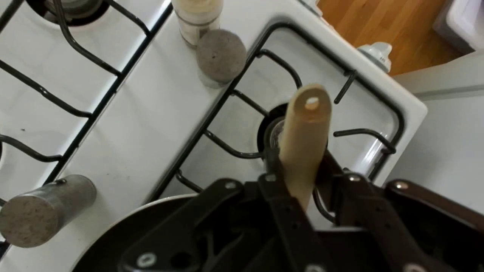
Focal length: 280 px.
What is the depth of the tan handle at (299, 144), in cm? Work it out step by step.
Actual size ~ 2.3 cm
Opposite edges: (280, 140), (324, 150)
Size in pixels = sqrt((324 - 280)**2 + (150 - 140)**2) = 45 px
Depth = focal length * actual size / size in pixels = 280 * 2.3 / 45 = 14.3 cm
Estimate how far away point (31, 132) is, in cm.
32.5
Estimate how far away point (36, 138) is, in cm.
32.6
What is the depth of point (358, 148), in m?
0.389
